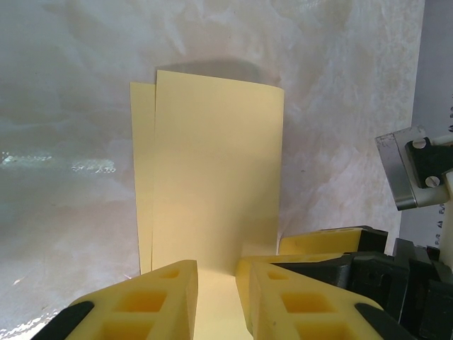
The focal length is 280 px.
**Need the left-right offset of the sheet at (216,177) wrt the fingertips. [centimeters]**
Left 0.5 centimeters

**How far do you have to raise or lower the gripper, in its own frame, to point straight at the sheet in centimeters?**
Up 0.1 centimeters

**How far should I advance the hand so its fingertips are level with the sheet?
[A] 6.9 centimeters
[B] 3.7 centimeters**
A

